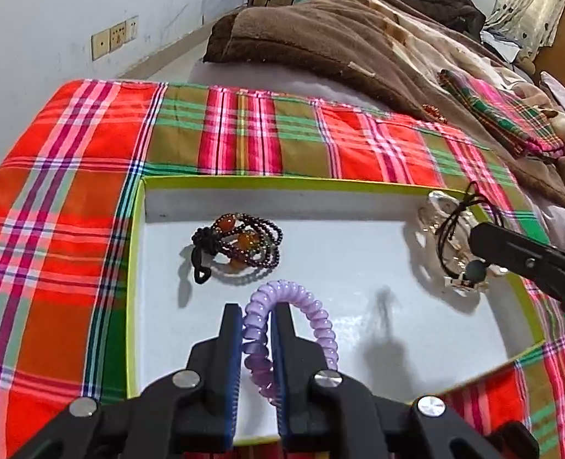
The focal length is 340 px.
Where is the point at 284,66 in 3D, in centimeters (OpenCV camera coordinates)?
(0.7, -22.0, 41.9)

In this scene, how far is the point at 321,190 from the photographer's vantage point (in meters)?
0.235

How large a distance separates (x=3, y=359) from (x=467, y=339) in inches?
11.85

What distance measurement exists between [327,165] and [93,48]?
977 mm

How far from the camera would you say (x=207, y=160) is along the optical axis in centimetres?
25.7

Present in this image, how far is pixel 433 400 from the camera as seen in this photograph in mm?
69

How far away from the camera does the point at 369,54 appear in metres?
0.488

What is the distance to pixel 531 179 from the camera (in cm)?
50.1

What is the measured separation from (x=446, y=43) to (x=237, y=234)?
1108 mm

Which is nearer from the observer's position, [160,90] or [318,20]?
[160,90]

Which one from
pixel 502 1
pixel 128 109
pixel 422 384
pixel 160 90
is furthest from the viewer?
pixel 502 1

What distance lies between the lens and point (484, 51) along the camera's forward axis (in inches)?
52.36

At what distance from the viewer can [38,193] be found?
19.7 centimetres

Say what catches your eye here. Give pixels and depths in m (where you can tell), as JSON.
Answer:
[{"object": "dark beaded bracelet", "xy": [241, 247]}, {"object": "plaid cloth", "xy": [29, 266], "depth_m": 0.165}, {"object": "purple spiral hair tie", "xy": [304, 316]}, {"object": "black cord necklace", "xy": [448, 231]}, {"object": "black band", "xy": [515, 445]}, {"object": "brown blanket", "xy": [369, 36], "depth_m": 0.564}]

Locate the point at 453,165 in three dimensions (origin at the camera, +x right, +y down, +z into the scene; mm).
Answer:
(205, -74, 360)

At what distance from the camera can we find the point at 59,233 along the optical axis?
18.5cm

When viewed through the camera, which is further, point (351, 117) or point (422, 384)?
point (351, 117)

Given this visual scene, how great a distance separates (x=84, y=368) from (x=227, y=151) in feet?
0.639
